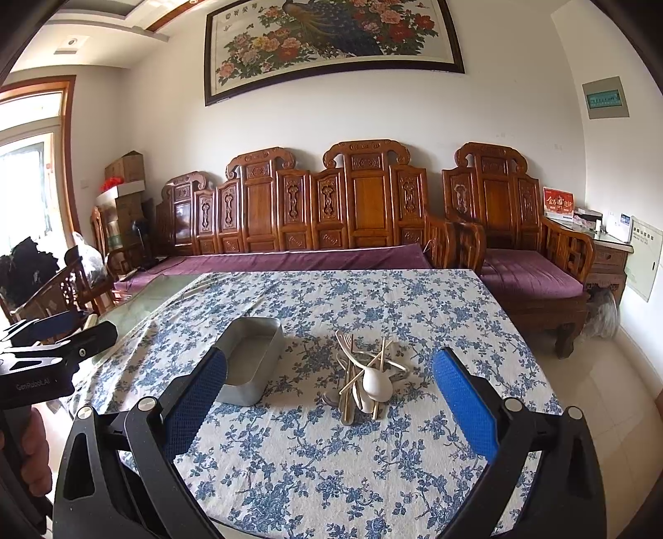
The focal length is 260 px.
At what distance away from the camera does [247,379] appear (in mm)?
447

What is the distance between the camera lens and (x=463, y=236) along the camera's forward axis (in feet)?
3.322

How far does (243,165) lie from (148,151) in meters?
1.113

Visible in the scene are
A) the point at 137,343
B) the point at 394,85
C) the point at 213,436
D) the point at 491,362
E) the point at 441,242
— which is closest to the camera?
the point at 213,436

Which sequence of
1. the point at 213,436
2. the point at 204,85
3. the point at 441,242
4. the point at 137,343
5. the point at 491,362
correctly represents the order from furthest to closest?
the point at 204,85 → the point at 441,242 → the point at 137,343 → the point at 491,362 → the point at 213,436

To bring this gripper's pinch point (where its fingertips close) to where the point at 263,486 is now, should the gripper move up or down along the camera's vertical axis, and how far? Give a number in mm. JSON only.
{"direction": "down", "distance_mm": 237}

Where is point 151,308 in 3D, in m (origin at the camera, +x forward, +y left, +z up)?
(0.749, 0.638, -0.103)

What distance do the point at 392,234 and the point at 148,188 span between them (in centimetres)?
210.4

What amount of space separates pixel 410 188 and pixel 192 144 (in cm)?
163.3

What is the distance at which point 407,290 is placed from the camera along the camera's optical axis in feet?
2.381

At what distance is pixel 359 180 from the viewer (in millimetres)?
1425

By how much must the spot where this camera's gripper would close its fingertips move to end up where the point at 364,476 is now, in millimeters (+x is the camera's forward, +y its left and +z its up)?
(130, -44, -220)

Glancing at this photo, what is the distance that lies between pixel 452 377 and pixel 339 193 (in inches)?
58.20

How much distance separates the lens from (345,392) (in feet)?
1.296

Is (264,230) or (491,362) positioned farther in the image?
(264,230)

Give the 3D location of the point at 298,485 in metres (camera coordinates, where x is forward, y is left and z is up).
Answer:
(0.252, 0.040, -0.268)

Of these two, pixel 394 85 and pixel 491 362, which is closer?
pixel 491 362

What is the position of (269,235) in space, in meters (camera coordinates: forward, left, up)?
(1.604, 0.390, 0.286)

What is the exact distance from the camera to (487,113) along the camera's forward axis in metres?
1.126

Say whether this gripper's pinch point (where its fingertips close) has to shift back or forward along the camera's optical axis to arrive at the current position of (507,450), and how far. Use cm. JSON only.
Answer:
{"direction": "back", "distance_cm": 8.3}

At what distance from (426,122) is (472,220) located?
0.653 metres

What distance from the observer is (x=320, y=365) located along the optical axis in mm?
477

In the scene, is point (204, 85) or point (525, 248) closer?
point (525, 248)

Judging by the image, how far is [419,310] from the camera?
2.031 ft

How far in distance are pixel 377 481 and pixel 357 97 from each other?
5.677 ft

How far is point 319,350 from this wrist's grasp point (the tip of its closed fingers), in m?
0.406

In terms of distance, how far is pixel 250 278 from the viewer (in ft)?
3.001
